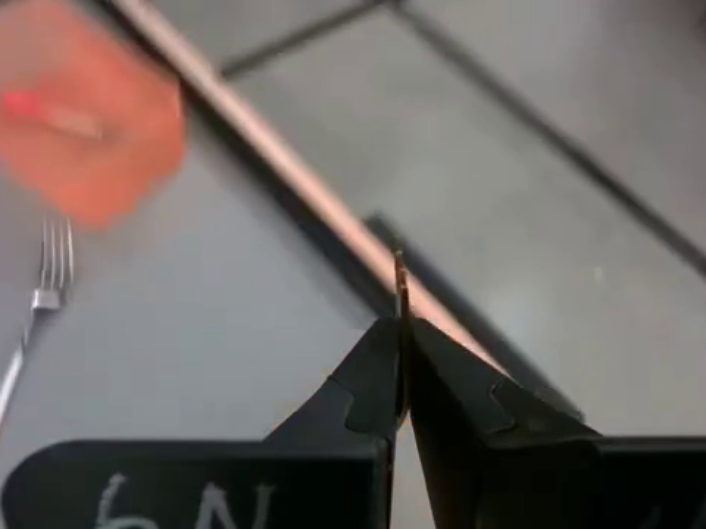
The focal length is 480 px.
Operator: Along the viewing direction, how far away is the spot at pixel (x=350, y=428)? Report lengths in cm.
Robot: Its depth is about 6.1 cm.
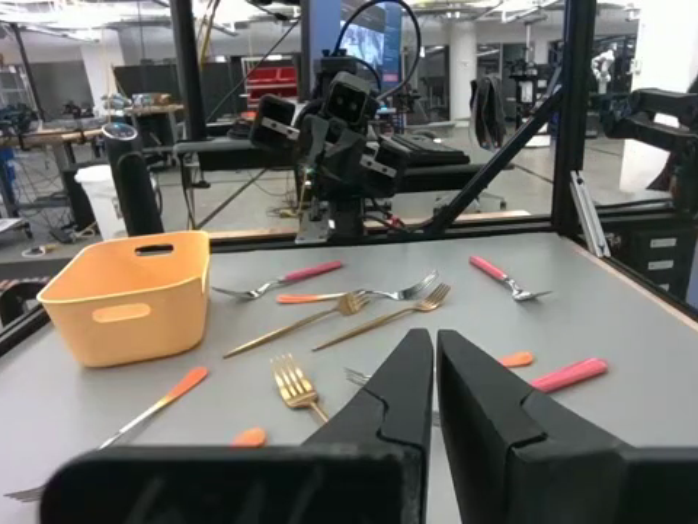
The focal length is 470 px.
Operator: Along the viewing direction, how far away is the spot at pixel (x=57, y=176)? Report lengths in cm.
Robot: Its depth is about 505.7 cm.
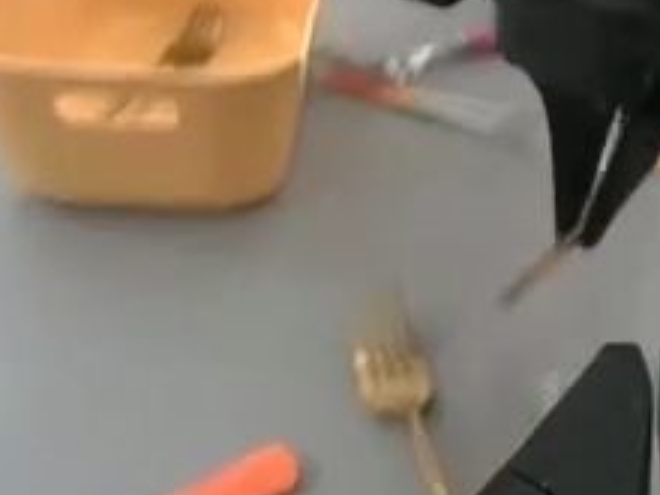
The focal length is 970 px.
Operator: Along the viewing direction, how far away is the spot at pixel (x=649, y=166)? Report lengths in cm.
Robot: Its depth is about 32.3 cm.
